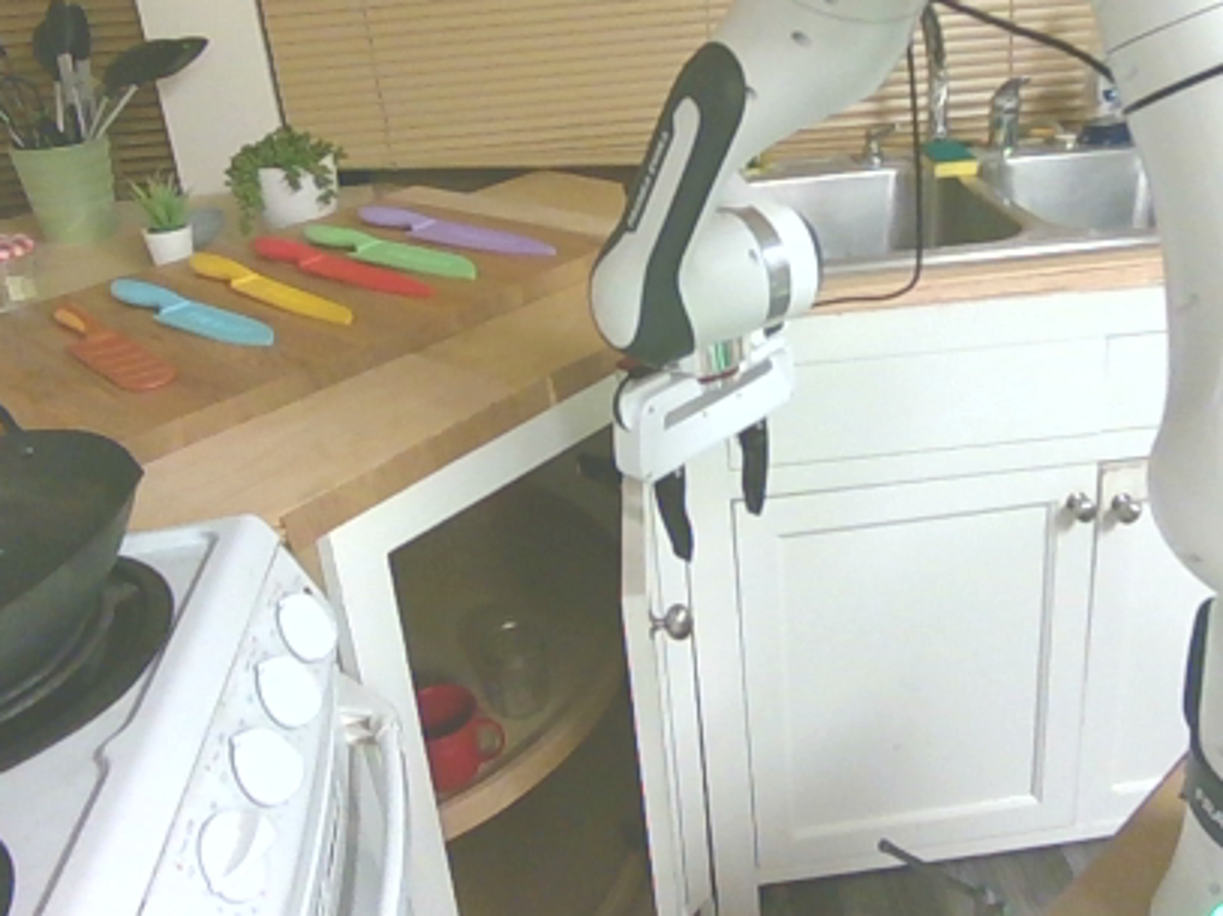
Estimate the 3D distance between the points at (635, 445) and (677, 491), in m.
0.076
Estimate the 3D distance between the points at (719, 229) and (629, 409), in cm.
18.1
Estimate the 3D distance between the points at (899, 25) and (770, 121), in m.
0.096
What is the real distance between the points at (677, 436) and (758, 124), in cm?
34.2
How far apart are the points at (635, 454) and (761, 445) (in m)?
0.164
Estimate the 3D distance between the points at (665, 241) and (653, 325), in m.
0.068
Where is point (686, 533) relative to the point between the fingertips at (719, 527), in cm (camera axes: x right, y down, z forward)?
-3.0, -0.3, -4.8
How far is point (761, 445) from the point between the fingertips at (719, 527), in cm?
8.4
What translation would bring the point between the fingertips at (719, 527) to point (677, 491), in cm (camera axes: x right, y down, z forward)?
-3.8, -4.2, -6.7
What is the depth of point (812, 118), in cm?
75.1
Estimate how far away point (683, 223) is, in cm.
78.6
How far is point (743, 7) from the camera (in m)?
0.737
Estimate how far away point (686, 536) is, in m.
1.042
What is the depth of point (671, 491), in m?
1.021
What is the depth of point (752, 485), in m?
1.098
